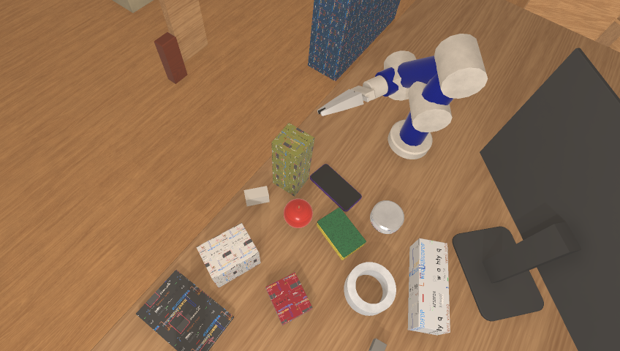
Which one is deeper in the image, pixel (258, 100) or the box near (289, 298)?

pixel (258, 100)

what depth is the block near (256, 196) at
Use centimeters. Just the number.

90.8

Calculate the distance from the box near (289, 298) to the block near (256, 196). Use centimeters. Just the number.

26.5

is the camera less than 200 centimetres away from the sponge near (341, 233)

yes

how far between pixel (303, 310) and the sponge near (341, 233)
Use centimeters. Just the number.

20.6

